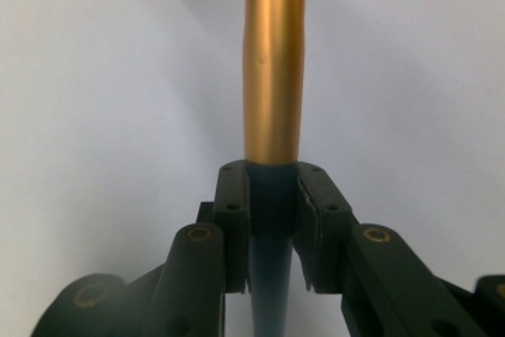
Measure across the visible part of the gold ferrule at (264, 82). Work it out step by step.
Actual size ≈ 1.5 cm
Edges: (244, 82), (302, 82)
Size in pixels = 302 − 244 = 58 px
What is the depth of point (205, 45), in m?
0.18
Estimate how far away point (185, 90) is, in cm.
17.8
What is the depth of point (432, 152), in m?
0.17
